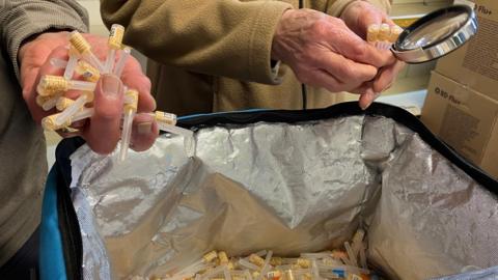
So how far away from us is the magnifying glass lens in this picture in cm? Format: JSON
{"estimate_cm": 69}
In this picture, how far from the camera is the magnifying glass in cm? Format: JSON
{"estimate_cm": 68}
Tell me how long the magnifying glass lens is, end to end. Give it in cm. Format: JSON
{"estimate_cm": 7}
